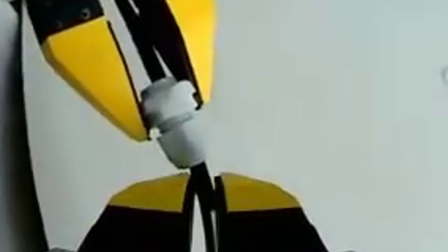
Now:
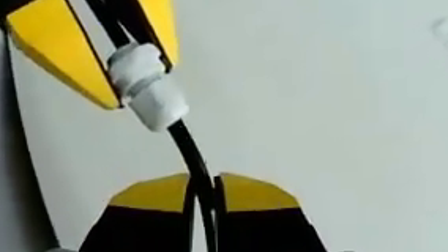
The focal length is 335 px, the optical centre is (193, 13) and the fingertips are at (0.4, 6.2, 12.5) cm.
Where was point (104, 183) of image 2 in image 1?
[103, 187]
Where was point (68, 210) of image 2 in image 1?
[63, 209]
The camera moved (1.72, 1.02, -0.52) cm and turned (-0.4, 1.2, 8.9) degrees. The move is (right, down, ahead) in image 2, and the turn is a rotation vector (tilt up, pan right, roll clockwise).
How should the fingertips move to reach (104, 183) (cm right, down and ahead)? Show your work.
Same point in image 1: (103, 187)
Lens distortion: too large to triangulate
Depth by eye ≈ 24.8 cm
Right of the camera ≈ -7.4 cm
Down from the camera ≈ 14.2 cm
Offset = (right, down, depth) - fingertips = (-7.4, 14.2, 24.8) - (0.4, 6.2, 12.5) = (-7.8, 8.0, 12.3) cm
Between the fingers? no
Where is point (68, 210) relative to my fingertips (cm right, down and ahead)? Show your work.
Same point in image 1: (63, 209)
Lens distortion: too large to triangulate
Depth by eye ≈ 22.5 cm
Right of the camera ≈ -10.1 cm
Down from the camera ≈ 16.0 cm
Offset = (right, down, depth) - fingertips = (-10.1, 16.0, 22.5) - (0.4, 6.2, 12.5) = (-10.5, 9.8, 10.0) cm
Between the fingers? no
